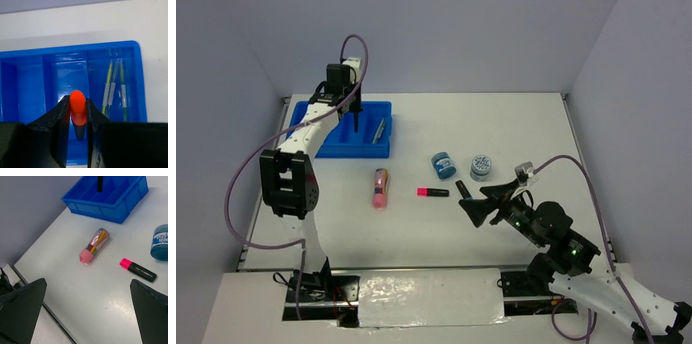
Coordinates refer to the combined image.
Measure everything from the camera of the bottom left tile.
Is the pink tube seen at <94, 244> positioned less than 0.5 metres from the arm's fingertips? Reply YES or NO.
YES.

